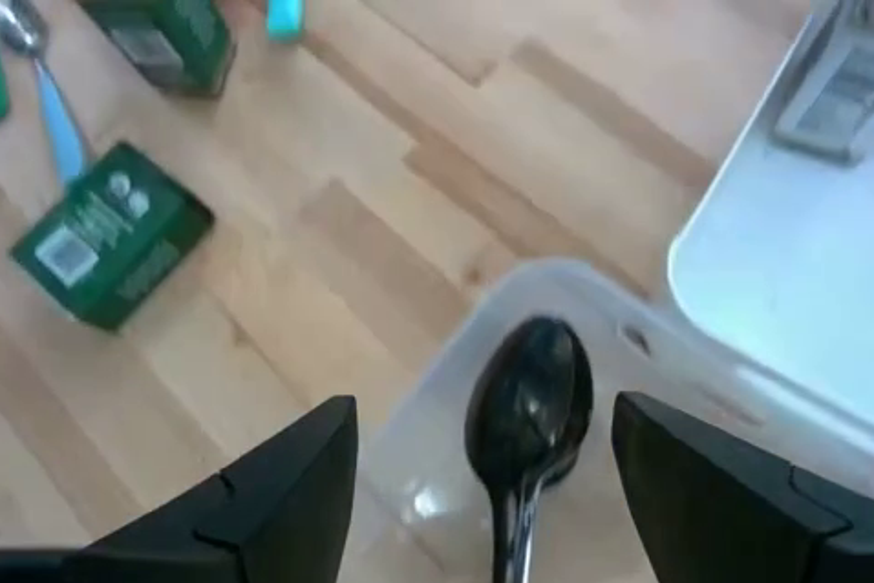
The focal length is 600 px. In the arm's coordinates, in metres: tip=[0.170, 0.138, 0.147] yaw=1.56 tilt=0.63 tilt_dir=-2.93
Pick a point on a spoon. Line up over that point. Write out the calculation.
Spoon: at (527, 421)
Where the gripper would land: (520, 453)
Error right in the picture: about 0.003 m
Error up in the picture: about 0.011 m
Picture right, in the arm's axes = (cos(yaw), sin(yaw)) = (cos(1.56), sin(1.56)) = (0.011, 1.000)
Picture up, in the arm's axes = (-sin(yaw), cos(yaw)) = (-1.000, 0.011)
Move = error right * picture right + error up * picture up = 0.003 * (0.011, 1.000) + 0.011 * (-1.000, 0.011) = (-0.011, 0.003) m
Goal = tip + move = (0.170, 0.138) + (-0.011, 0.003) = (0.159, 0.141) m
Distance to move = sqrt((-0.011)^2 + 0.003^2) = 0.011 m
Lined up to begin with (within 0.02 m)? 0.011 < 0.02, so yes
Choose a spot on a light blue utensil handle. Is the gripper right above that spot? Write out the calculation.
Light blue utensil handle: at (68, 147)
Where the gripper would land: (520, 453)
Error right in the picture: about -0.244 m
Error up in the picture: about 0.167 m
Picture right, in the arm's axes = (cos(yaw), sin(yaw)) = (cos(1.56), sin(1.56)) = (0.011, 1.000)
Picture up, in the arm's axes = (-sin(yaw), cos(yaw)) = (-1.000, 0.011)
Move = error right * picture right + error up * picture up = -0.244 * (0.011, 1.000) + 0.167 * (-1.000, 0.011) = (-0.170, -0.242) m
Goal = tip + move = (0.170, 0.138) + (-0.170, -0.242) = (0.000, -0.104) m
Distance to move = sqrt((-0.170)^2 + (-0.242)^2) = 0.296 m
Lined up (within 0.02 m)? 0.296 >= 0.02, so no
